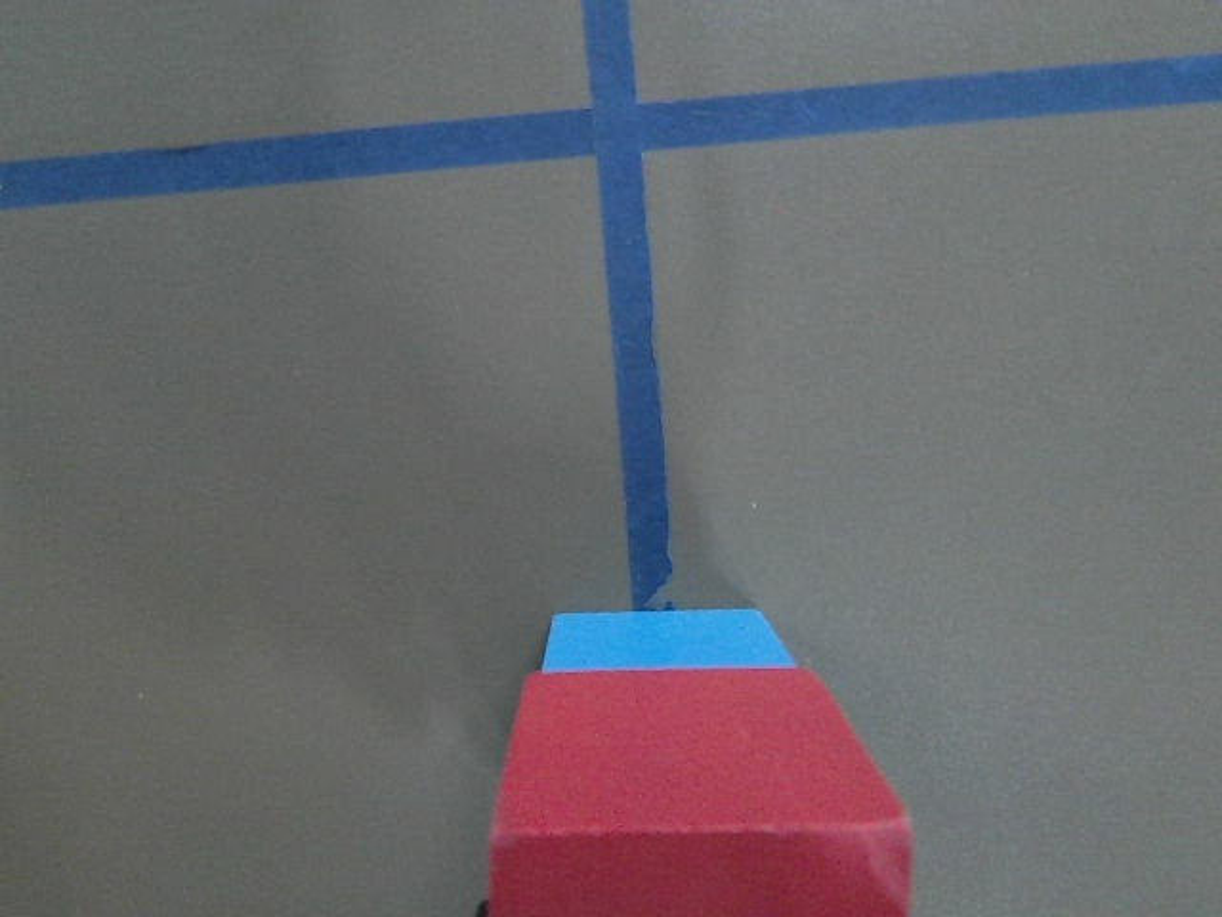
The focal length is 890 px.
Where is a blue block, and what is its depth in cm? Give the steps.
Position in the image: (587, 640)
Endpoints: (548, 642), (777, 638)
Apparent span = sqrt((777 - 548)^2 + (642 - 638)^2) = 229 px
Physical span: about 4.7 cm
Distance = focal length * physical span / apparent span = 890 * 4.7 / 229 = 18.3 cm
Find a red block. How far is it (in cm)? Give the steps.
Position in the image: (697, 791)
Endpoints: (501, 792), (892, 792)
Apparent span = 892 - 501 = 391 px
Physical span: about 4.9 cm
Distance = focal length * physical span / apparent span = 890 * 4.9 / 391 = 11.2 cm
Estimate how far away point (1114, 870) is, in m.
0.211
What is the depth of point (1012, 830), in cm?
21.0
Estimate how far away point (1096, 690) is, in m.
0.206
